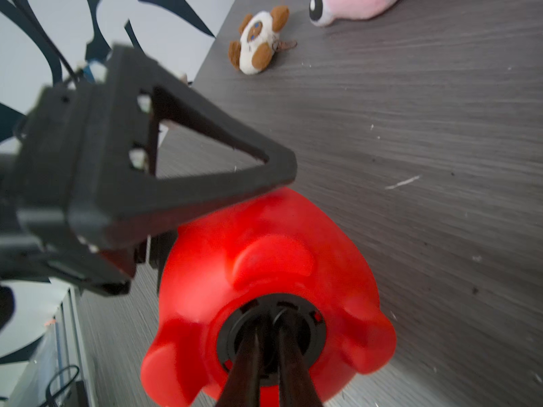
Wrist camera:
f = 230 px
is the spot at pixel (x=301, y=290) closer than 20 cm to the camera
Yes.

Is the spot at pixel (x=82, y=373) more in the foreground than the spot at pixel (x=390, y=128)?
No.

how far is it the spot at pixel (x=390, y=128) to the spot at pixel (x=28, y=334)
Use centimeters. Digits only.
70.3

Which of the spot at pixel (x=28, y=334) or the spot at pixel (x=212, y=361) is the shorter distance from the camera?
spot at pixel (x=212, y=361)

the depth at the spot at pixel (x=141, y=160), in centimeters? Digits only.
7.0

Depth estimate for the spot at pixel (x=541, y=251), please. Use centimeters. Digits only.
11.5

